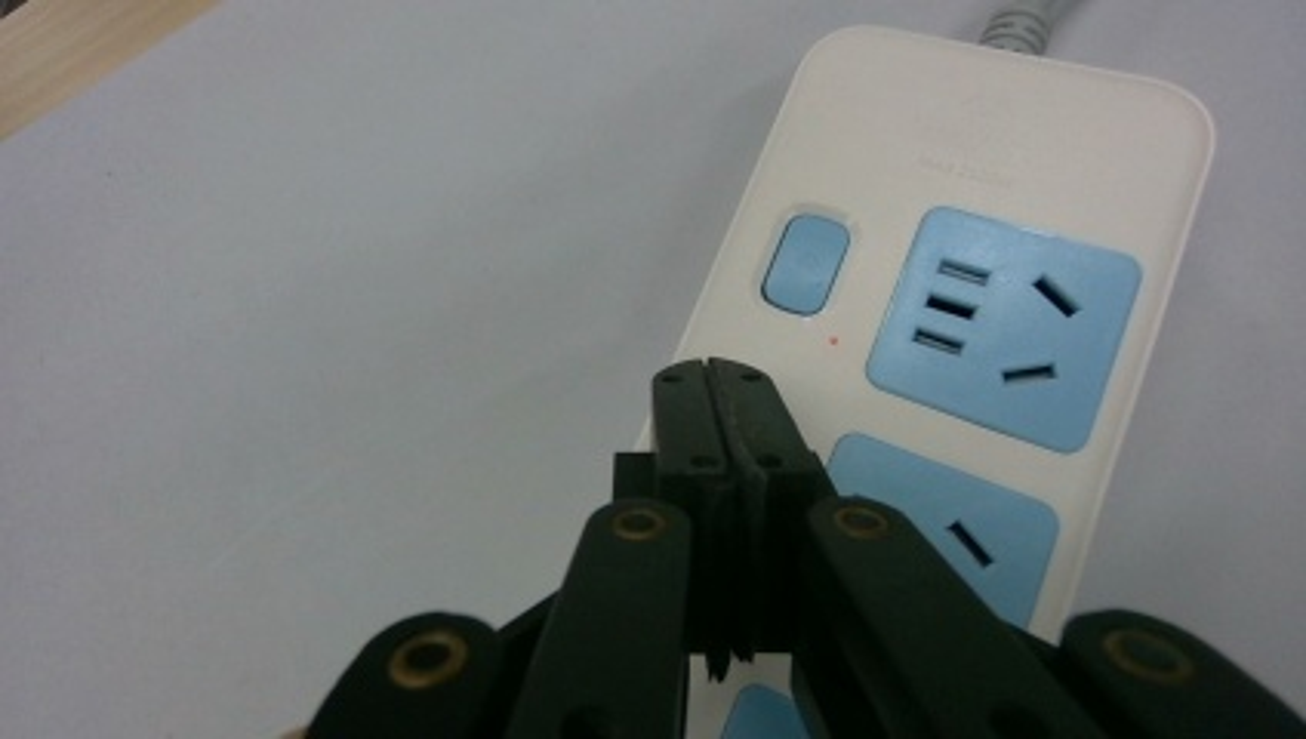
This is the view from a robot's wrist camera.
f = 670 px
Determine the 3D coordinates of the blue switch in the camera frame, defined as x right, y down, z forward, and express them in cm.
(2.7, -1.9, 11.8)
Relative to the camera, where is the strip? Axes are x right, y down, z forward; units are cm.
(5.7, -3.4, 11.4)
